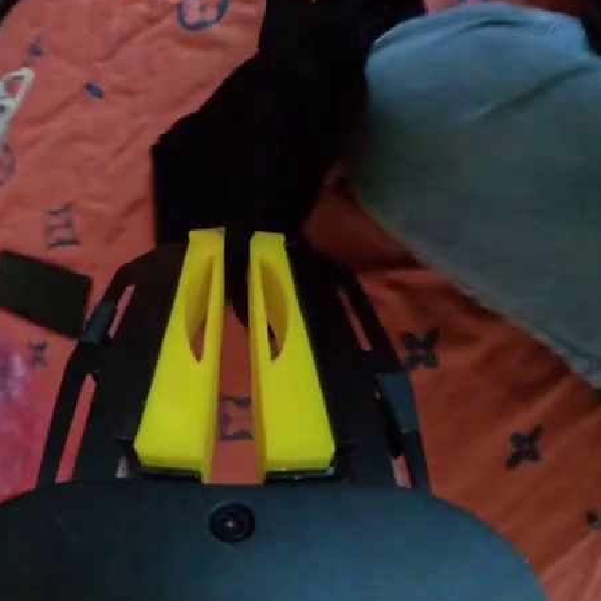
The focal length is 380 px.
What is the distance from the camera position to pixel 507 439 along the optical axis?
33.6cm

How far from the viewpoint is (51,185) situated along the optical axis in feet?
1.225

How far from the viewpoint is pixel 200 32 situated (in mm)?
324

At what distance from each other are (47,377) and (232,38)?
462 millimetres

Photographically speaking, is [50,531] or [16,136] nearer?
[50,531]

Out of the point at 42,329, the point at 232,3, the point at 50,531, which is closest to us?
the point at 50,531

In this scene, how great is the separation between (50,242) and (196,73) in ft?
0.878

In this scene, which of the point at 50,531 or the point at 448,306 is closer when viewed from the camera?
the point at 50,531

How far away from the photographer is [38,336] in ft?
1.319

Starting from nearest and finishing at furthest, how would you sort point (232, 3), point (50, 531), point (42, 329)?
point (50, 531), point (232, 3), point (42, 329)

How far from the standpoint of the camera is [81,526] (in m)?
0.046

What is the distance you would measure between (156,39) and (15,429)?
494 mm

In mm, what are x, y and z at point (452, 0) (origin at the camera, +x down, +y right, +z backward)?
(-278, 169, -286)

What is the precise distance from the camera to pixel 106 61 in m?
0.345

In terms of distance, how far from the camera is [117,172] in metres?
0.358

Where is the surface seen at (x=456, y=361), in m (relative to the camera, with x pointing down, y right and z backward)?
(0.056, 0.139, -0.328)

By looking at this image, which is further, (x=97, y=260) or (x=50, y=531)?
(x=97, y=260)

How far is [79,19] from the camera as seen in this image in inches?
13.50

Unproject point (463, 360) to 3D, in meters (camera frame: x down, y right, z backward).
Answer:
(0.055, 0.145, -0.327)

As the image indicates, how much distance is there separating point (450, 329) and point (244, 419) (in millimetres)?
206

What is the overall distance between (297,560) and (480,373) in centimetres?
32.3

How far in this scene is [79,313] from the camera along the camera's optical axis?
0.388 meters

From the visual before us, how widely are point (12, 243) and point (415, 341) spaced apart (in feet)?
1.600
